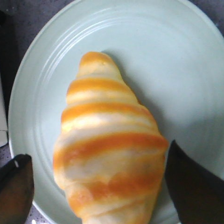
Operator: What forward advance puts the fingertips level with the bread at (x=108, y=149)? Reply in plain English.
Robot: The axial distance from the jaws to the bread at (x=108, y=149) is 15 millimeters.
